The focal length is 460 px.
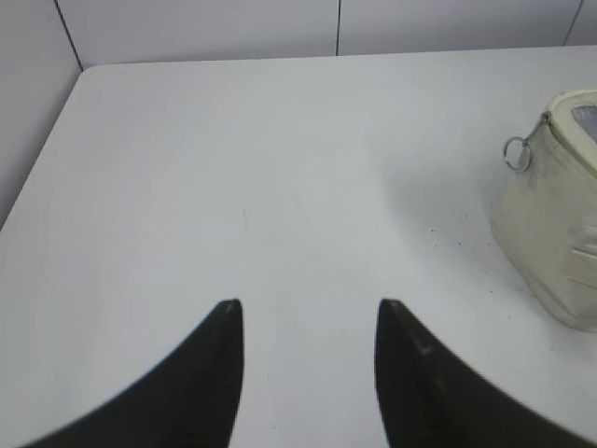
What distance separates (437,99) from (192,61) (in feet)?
1.24

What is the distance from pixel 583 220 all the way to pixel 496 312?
0.11m

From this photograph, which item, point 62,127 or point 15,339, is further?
point 62,127

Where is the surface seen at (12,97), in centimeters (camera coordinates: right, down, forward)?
(-33.2, -12.9, 53.7)

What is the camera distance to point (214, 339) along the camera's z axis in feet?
0.31

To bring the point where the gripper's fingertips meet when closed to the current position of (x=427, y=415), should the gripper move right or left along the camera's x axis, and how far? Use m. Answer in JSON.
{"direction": "right", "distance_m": 0.019}

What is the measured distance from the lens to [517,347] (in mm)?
375

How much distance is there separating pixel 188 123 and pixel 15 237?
0.23 metres

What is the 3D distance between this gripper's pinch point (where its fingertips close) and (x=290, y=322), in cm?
27.7

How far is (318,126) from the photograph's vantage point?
578 mm

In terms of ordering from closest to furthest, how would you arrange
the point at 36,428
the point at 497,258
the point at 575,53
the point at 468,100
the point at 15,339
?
the point at 36,428 → the point at 15,339 → the point at 497,258 → the point at 468,100 → the point at 575,53

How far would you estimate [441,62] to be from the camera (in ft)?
2.24

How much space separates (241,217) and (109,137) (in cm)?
21.7

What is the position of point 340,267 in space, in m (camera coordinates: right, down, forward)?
(0.039, 0.055, 0.429)

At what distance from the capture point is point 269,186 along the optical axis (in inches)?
19.85

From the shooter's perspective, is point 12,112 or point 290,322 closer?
point 290,322

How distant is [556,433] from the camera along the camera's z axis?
2.54 inches

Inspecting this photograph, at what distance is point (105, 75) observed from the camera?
26.19 inches

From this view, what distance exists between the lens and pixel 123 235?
0.46 meters

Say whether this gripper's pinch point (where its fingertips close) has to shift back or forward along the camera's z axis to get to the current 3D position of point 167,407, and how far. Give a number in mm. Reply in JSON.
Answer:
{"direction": "back", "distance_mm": 48}

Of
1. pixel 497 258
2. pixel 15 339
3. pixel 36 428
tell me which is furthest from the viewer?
pixel 497 258

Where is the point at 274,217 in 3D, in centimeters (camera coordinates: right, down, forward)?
(-2.5, 1.0, 47.2)

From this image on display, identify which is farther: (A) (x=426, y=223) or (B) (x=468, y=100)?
(B) (x=468, y=100)

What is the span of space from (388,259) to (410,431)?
0.35 m

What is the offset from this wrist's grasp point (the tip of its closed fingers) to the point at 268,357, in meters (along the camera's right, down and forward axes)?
(-0.027, 0.084, 0.248)

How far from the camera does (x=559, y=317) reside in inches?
15.21

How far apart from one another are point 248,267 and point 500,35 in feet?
1.95
